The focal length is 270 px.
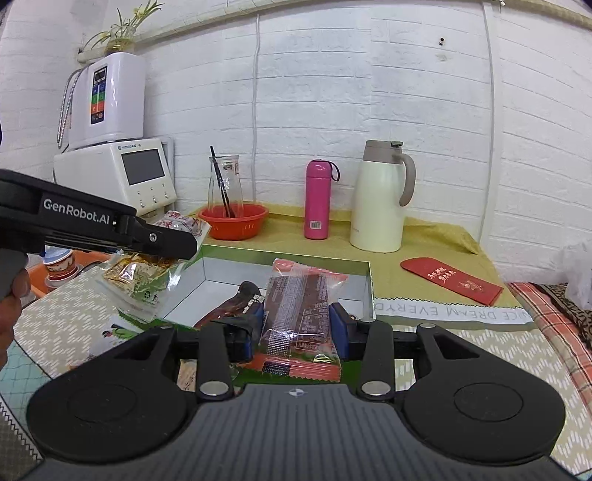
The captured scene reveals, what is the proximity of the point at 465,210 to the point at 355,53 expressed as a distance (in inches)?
20.36

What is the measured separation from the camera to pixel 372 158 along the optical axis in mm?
594

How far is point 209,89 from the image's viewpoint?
72.4 centimetres

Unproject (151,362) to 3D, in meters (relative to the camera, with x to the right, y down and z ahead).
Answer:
(-0.039, 0.032, 0.061)

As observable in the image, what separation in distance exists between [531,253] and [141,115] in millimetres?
1291

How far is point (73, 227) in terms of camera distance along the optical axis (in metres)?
0.09

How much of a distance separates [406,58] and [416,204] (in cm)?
40.2

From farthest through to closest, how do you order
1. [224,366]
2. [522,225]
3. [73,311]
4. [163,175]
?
[163,175] > [522,225] > [73,311] > [224,366]

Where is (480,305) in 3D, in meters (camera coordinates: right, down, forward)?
(0.312, 0.109, 0.388)

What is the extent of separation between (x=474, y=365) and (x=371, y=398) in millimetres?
31

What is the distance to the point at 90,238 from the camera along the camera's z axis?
94 mm

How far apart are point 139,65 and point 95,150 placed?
0.30m

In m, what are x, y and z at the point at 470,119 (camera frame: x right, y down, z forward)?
(0.459, -0.323, 0.576)

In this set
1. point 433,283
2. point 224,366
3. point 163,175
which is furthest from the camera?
point 163,175

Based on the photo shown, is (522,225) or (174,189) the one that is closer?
(522,225)

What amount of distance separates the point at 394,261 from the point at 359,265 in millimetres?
221

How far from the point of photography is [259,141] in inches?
29.26

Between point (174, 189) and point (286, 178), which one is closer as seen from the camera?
point (286, 178)

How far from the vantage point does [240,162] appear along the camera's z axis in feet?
2.55

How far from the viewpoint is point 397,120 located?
0.63 meters

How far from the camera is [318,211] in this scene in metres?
0.69

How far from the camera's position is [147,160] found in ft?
2.38

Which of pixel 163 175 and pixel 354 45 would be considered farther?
pixel 163 175
